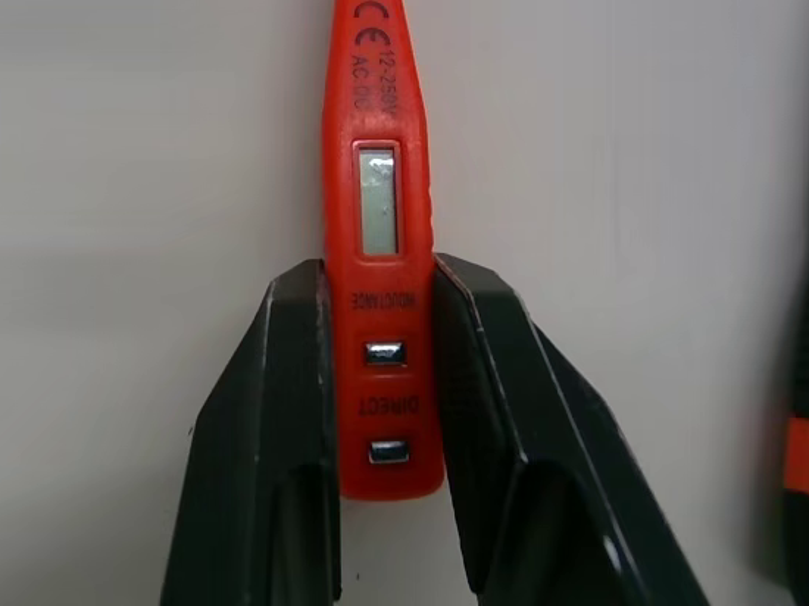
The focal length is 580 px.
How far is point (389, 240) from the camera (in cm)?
8.6
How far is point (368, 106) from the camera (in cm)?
8.8
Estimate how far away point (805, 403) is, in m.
0.105
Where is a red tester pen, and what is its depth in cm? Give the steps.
Position in the image: (378, 193)
Opposite edges: (325, 202), (428, 197)
Size in pixels = sqrt((428 - 325)^2 + (202 - 197)^2) = 103 px
Physical size ≈ 1.6 cm
Distance from the camera = focal length * physical size / size in pixels = 580 * 1.6 / 103 = 9.0 cm
